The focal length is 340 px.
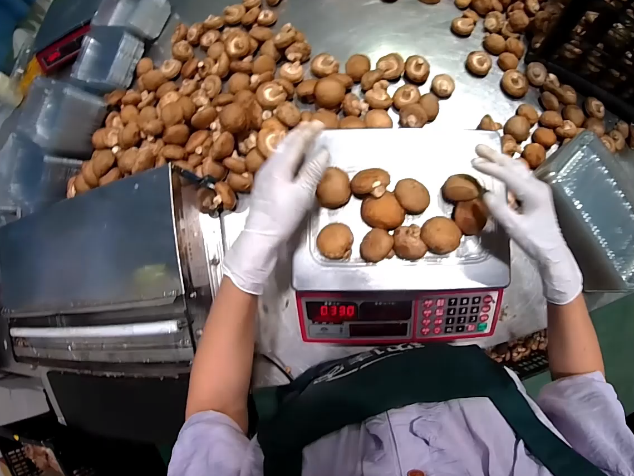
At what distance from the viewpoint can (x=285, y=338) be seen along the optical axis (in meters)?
0.549

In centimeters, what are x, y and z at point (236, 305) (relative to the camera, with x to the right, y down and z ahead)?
(-8.3, 7.0, 34.4)

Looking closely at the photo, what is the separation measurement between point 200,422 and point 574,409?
372 mm

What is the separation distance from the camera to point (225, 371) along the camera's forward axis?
34.6cm

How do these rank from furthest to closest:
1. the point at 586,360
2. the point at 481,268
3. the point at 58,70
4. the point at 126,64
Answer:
the point at 58,70 → the point at 126,64 → the point at 481,268 → the point at 586,360

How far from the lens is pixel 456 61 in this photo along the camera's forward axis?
1.813 feet

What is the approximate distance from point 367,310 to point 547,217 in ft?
0.898

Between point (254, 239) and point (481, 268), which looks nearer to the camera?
point (254, 239)

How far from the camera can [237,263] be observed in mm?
339

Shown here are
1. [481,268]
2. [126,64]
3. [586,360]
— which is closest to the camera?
[586,360]

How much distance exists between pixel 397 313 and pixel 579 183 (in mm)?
339

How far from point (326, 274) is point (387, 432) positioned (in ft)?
0.796

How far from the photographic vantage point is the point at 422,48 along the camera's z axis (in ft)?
1.785

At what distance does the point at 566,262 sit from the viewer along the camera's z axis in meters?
0.309

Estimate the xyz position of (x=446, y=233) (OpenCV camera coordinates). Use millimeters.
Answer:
(153, -4, 387)

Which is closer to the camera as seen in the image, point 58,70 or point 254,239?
point 254,239

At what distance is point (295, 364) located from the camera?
541mm

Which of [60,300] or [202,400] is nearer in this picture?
[202,400]

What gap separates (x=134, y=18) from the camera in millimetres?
558

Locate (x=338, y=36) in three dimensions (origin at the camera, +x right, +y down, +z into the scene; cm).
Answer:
(3.7, -39.8, 59.6)

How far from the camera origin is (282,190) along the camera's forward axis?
0.335 metres

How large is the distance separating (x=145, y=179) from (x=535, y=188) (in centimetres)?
48.2

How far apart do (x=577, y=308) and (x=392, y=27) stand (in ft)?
1.965
